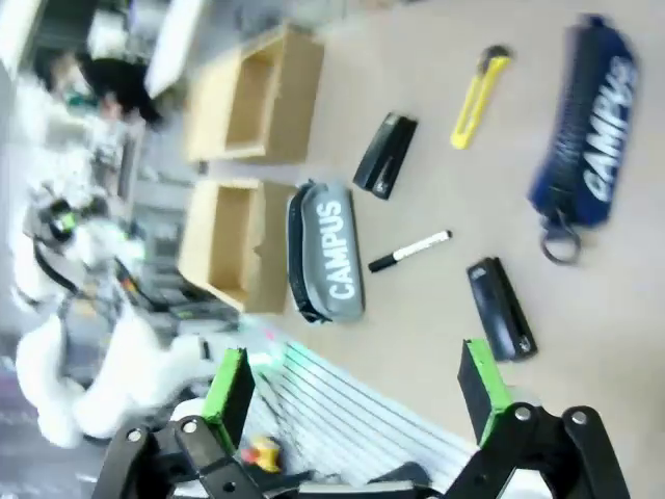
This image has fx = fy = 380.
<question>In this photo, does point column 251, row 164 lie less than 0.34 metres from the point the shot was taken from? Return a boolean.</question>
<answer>False</answer>
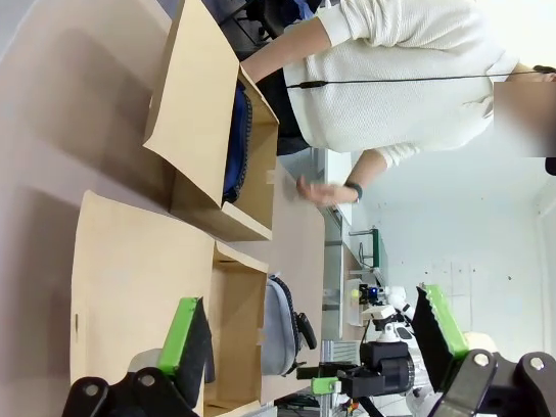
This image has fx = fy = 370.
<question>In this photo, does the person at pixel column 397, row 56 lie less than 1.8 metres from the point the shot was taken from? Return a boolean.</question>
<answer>True</answer>
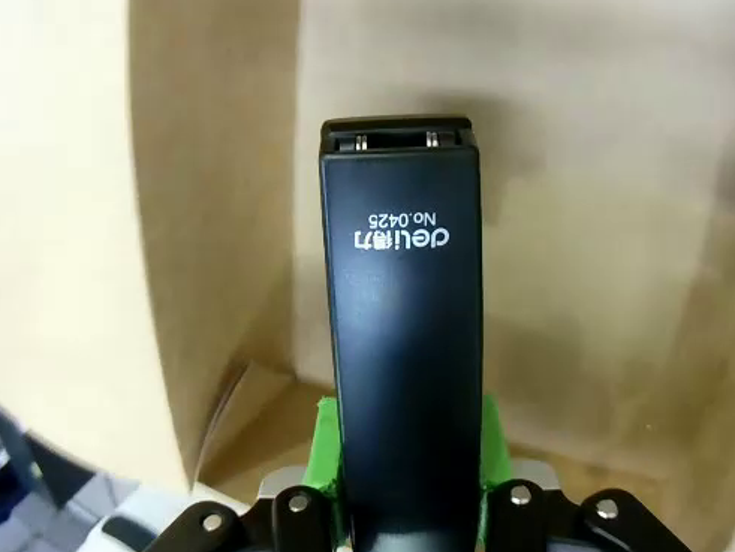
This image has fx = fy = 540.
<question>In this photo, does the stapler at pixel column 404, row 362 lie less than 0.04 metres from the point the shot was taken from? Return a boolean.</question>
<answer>False</answer>
